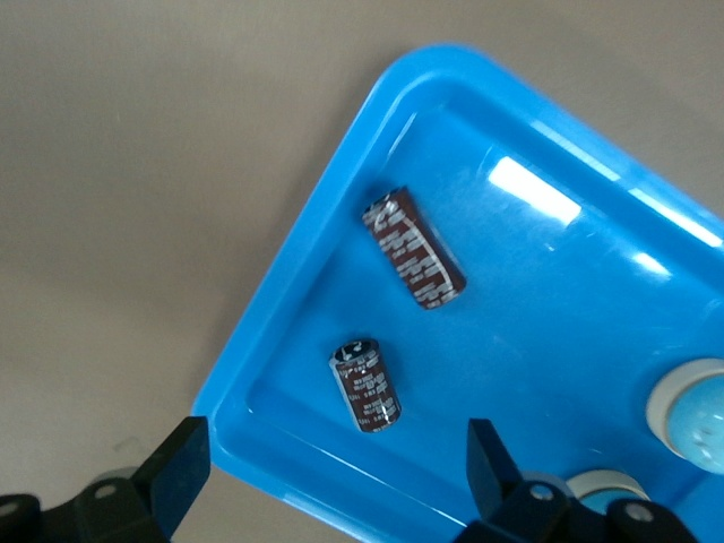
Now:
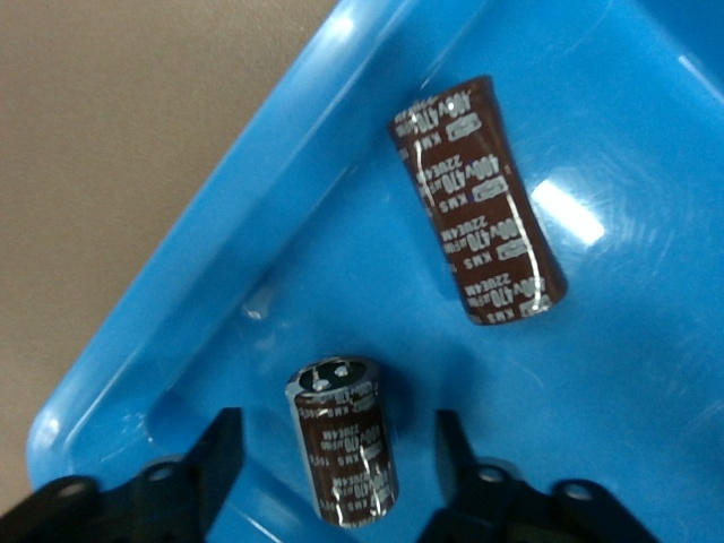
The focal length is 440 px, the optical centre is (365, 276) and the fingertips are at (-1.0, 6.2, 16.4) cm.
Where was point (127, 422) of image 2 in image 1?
[235, 402]
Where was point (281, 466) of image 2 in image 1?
[331, 411]
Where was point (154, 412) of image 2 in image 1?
[250, 394]
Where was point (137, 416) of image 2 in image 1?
[240, 398]
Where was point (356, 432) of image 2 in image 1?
[371, 378]
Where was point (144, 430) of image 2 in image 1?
[245, 405]
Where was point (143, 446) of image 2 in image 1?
[246, 414]
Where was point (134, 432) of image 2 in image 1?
[239, 407]
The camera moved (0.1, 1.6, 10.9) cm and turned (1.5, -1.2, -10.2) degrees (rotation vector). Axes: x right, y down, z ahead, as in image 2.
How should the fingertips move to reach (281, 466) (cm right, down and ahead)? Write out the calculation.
In image 1: (331, 411)
Lens distortion: small
Corrected for the turn = (331, 411) rotated by (-1.5, 1.2, 10.2) degrees = (315, 416)
Parallax in y = 416 - 466 = -50 px
Pixels from centre = 416 - 276 = 140 px
Depth = (focal length * move down - pixels from centre * move ahead) / parallax = (440 * 1.6 - 140 * 10.9) / (-50) = (704 - 1526) / (-50) = -822 / (-50) = 16.4 cm
Right of the camera = (x - centre x) * depth / focal length = (281 - 365) * 16.4 / 440 = -3.1 cm
Down from the camera = (y - centre y) * depth / focal length = (466 - 276) * 16.4 / 440 = 7.1 cm
Offset = (right, down, depth) - fingertips = (-3.1, 7.1, 16.4) - (-1.0, 6.2, 16.4) = (-2.1, 0.9, 0.0) cm
Between the fingers? maybe
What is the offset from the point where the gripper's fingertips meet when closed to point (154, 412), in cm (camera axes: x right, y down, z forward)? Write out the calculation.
In image 1: (250, 394)
Lens distortion: small
Corrected for the turn = (250, 394) rotated by (-1.5, 1.2, 10.2) degrees = (239, 384)
Parallax in x = 239 - 154 = 85 px
Pixels from centre = 239 - 365 = -126 px
Depth = (focal length * move right - pixels from centre * move ahead) / parallax = (440 * 0.1 - (-126) * 10.9) / 85 = (44 - (-1373.4)) / 85 = 1417.4 / 85 = 16.7 cm
Right of the camera ~ -8.1 cm
Down from the camera ~ 5.2 cm
Offset = (right, down, depth) - fingertips = (-8.1, 5.2, 16.7) - (-1.0, 6.2, 16.4) = (-7.1, -1.0, 0.3) cm
Between the fingers? no
